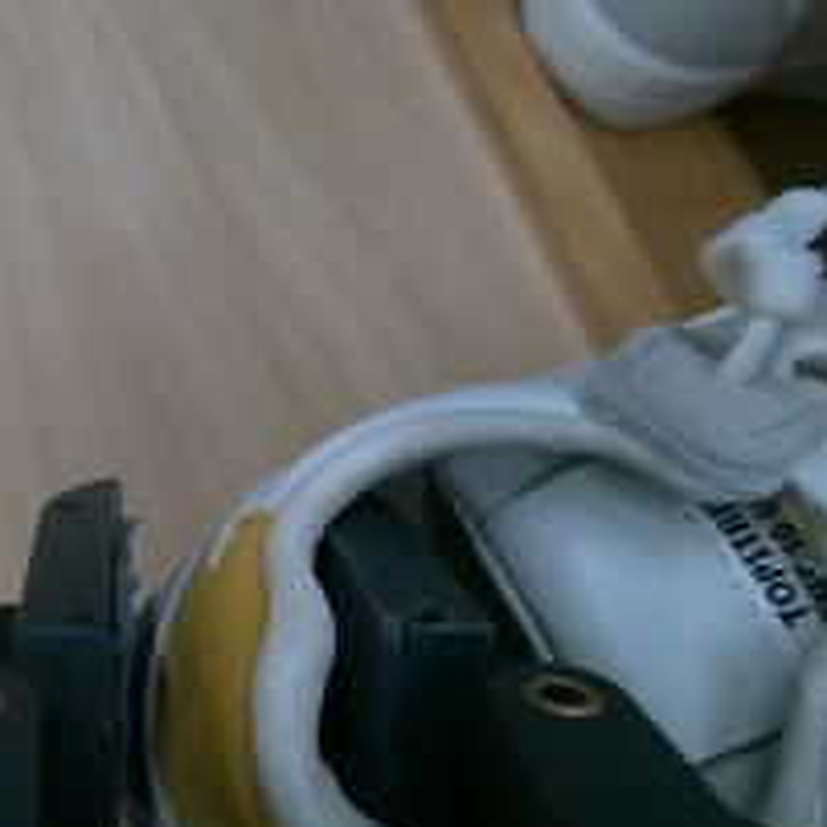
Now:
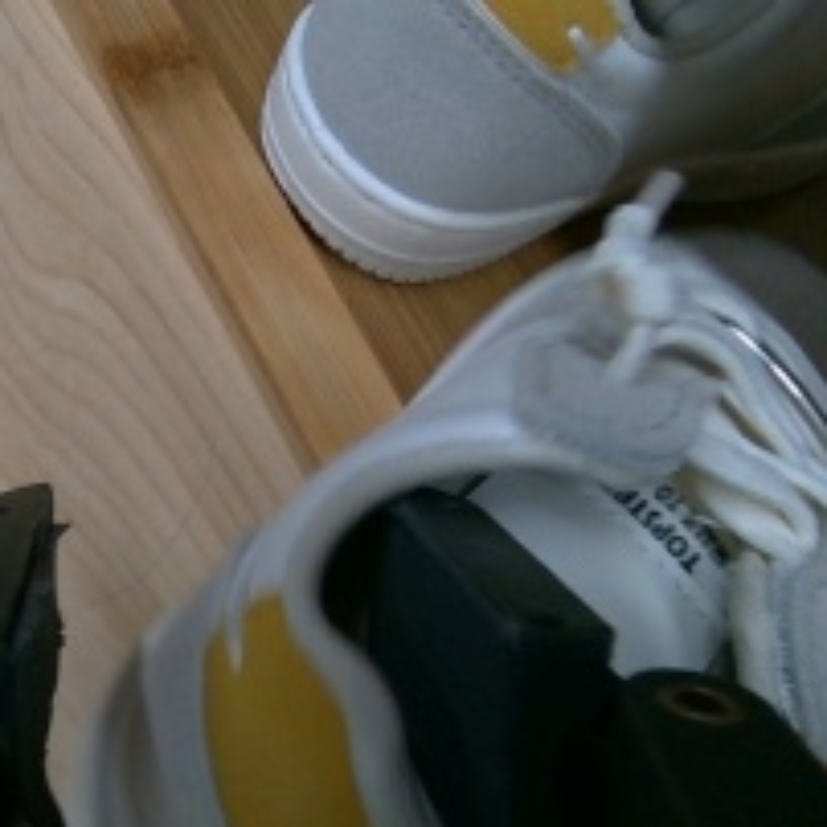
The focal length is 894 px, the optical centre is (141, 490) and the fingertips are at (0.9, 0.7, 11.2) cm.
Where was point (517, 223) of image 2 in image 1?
[704, 82]
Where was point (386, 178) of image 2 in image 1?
[617, 21]
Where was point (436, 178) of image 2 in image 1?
[657, 22]
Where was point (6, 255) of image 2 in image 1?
[343, 77]
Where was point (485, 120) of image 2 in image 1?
out of view
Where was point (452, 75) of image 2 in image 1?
out of view
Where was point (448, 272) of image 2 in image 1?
[646, 115]
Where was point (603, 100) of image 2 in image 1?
out of view
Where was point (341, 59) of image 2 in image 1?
out of view
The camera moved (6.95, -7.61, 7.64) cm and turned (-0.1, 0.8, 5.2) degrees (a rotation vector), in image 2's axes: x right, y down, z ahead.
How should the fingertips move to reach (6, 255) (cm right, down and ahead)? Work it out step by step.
In image 1: (343, 77)
Lens distortion: small
With the camera's turn undone = (343, 77) rotated by (0.1, -0.8, -5.2) degrees = (292, 60)
Disparity in x = 292 - 6 = 286 px
Pixels from centre = 292 - 141 = 151 px
Depth = (focal length · move right - pixels from centre · move ahead) / disparity = (894 · 6.95 - 151 · 7.64) / 286 = (6213.3 - 1153.64) / 286 = 5059.66 / 286 = 17.7 cm
Right of the camera = (x - centre x) · depth / focal length = (6 - 141) · 17.7 / 894 = -2.7 cm
Down from the camera = (y - centre y) · depth / focal length = (255 - 490) · 17.7 / 894 = -4.7 cm
From the fingertips = (right, down, depth) - fingertips = (-2.7, -4.7, 17.7) - (0.9, 0.7, 11.2) = (-3.6, -5.4, 6.5) cm
Is that point where the fingertips would close? no
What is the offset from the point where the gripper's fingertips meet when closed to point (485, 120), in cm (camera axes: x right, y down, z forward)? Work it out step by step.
In image 1: out of view, so can't triangulate
Estimated depth ≈ 15.2 cm
Right of the camera = (x - centre x) · depth / focal length = (485 - 141) · 15.2 / 894 = 5.8 cm
Down from the camera = (y - centre y) · depth / focal length = (120 - 490) · 15.2 / 894 = -6.3 cm
From the fingertips = (right, down, depth) - fingertips = (5.8, -6.3, 15.2) - (0.9, 0.7, 11.2) = (4.9, -7.0, 4.0) cm
Is that point where the fingertips would close? no
